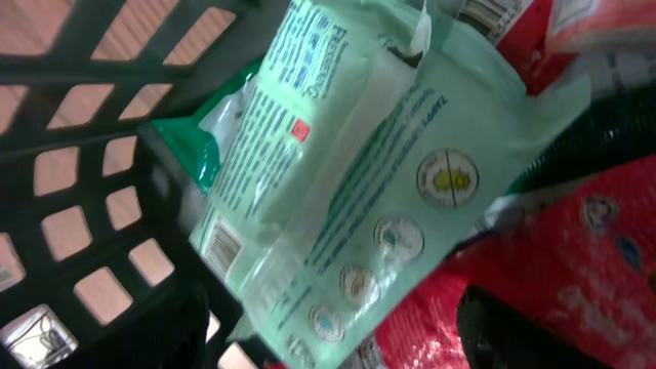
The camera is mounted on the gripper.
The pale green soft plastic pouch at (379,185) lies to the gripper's right.
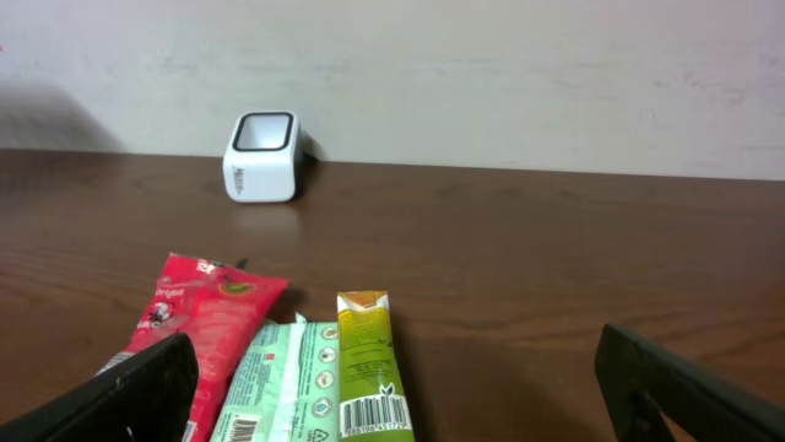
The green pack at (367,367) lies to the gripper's left.
